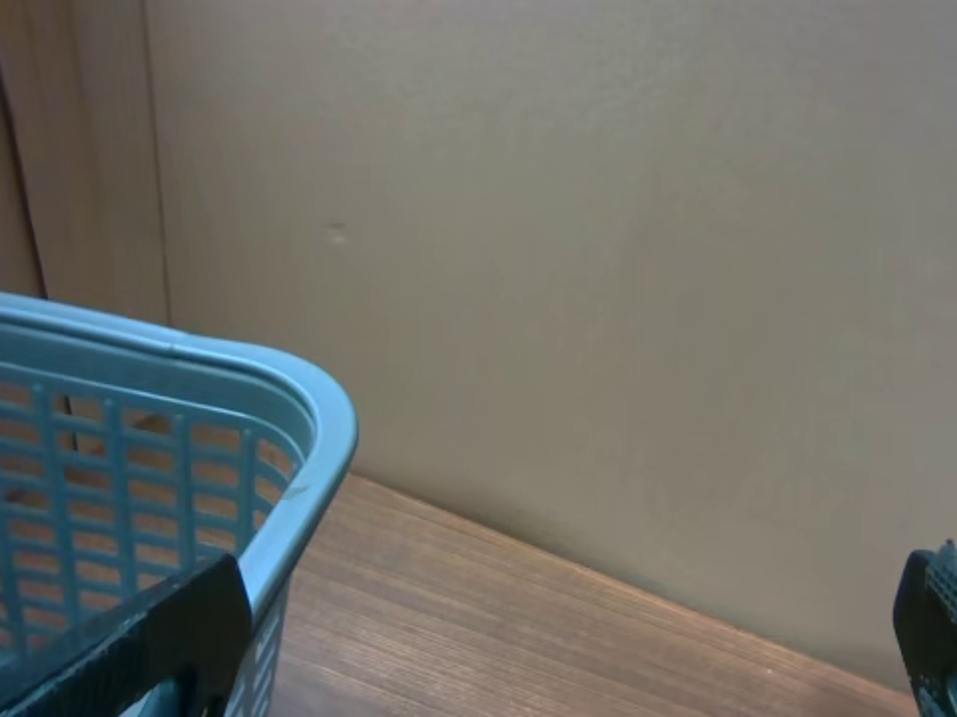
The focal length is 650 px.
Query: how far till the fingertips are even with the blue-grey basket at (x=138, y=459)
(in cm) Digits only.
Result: 21.5
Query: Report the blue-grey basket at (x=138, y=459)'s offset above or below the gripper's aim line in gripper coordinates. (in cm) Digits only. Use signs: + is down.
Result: 12.8
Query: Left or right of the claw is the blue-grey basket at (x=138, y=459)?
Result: left
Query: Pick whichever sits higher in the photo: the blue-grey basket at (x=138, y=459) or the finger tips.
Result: the blue-grey basket at (x=138, y=459)
